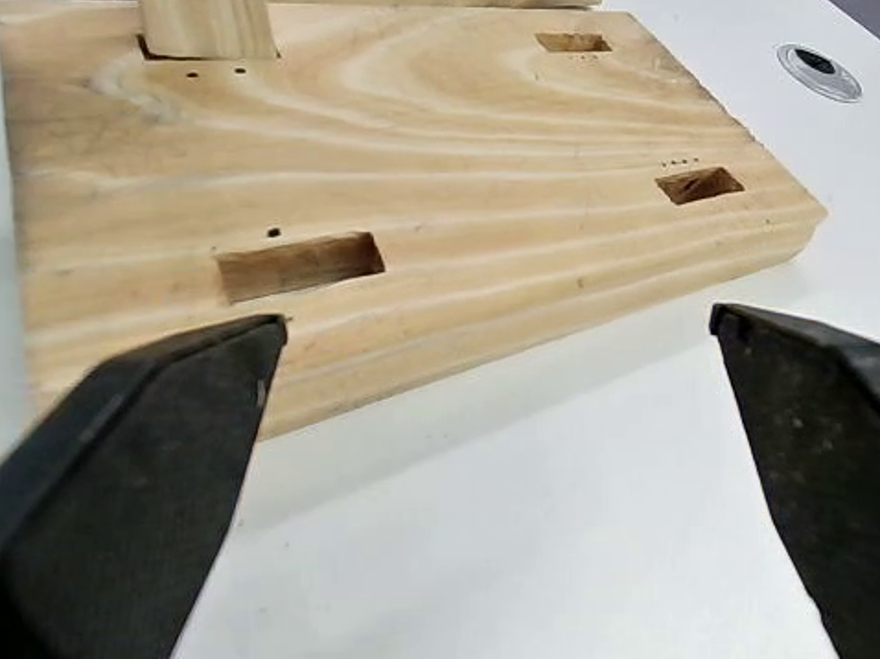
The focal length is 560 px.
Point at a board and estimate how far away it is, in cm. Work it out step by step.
Pixel: (453, 188)
Edge pixels: (15, 214), (814, 229)
Size in the image = √((814 - 15)² + (229 - 214)²) = 799 px
Actual size ≈ 23.5 cm
Depth = focal length × actual size / size in the image = 560 × 23.5 / 799 = 16.5 cm
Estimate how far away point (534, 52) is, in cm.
21.7
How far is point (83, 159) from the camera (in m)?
0.131
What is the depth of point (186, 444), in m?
0.070
